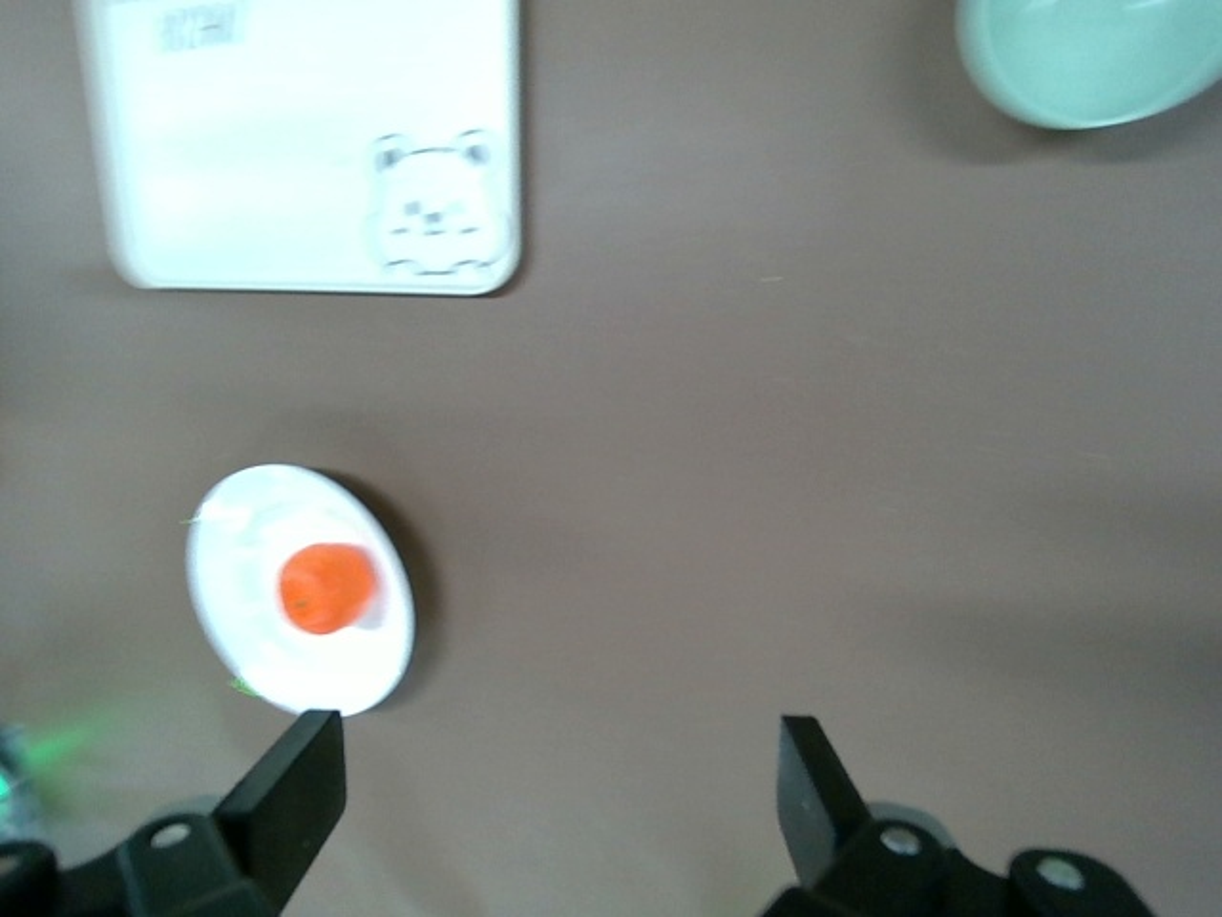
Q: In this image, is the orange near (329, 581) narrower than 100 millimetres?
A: Yes.
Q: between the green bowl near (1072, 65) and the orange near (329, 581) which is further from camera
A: Probably the orange.
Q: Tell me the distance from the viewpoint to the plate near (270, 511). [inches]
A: Somewhere near 24.8 inches.
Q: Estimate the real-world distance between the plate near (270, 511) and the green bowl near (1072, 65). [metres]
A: approx 0.640 metres
